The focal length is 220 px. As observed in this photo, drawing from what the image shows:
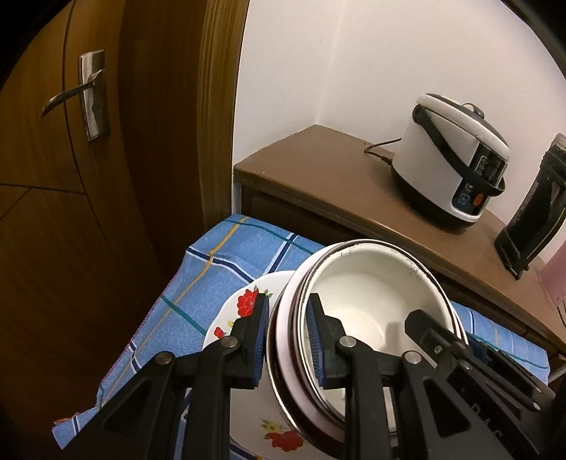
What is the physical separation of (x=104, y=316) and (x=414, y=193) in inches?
27.74

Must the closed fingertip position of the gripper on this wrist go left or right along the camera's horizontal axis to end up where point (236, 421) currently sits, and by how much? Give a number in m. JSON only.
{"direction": "left", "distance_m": 0.037}

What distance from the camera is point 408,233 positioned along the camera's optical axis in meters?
0.276

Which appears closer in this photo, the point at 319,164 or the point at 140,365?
the point at 140,365

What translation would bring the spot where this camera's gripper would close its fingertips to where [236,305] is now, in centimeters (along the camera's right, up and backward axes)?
(-4.2, -1.9, -5.0)

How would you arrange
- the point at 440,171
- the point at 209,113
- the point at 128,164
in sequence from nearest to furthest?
the point at 209,113
the point at 440,171
the point at 128,164

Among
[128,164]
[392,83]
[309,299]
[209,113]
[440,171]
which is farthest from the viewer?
[392,83]

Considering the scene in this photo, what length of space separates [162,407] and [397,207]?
0.371 metres

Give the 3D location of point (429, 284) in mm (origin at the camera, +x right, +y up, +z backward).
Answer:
(93, -26, -116)

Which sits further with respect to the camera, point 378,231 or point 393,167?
point 393,167

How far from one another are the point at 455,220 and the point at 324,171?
246 mm

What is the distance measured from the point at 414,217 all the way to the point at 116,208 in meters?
0.550

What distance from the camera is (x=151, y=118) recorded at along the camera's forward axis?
0.225 meters

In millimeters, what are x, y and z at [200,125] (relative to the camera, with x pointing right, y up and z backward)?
(-97, 135, -211)

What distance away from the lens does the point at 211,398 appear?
49mm

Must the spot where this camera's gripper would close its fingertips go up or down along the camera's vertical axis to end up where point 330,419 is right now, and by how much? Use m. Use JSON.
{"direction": "down", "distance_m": 0.028}

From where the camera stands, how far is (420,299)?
4.84 inches

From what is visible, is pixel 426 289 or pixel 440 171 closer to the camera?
pixel 426 289

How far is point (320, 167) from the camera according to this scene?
36.6 cm

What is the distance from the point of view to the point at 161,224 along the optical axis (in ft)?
1.266

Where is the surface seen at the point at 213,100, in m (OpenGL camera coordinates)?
(-0.082, 0.164, -0.202)

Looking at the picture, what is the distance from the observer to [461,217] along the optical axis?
0.268 m

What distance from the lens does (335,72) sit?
46.0cm

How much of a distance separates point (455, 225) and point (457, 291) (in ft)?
0.377

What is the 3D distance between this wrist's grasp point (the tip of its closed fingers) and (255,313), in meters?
0.038

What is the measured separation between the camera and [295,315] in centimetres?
8.4

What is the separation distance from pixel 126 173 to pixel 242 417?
43.5cm
